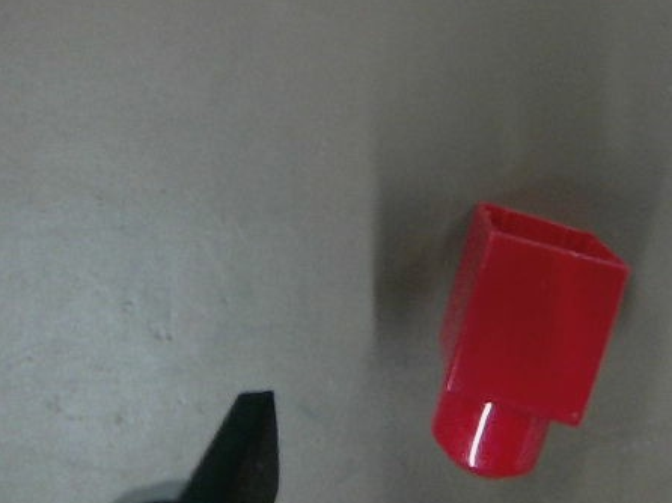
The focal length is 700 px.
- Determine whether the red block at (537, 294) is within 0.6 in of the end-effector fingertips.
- no
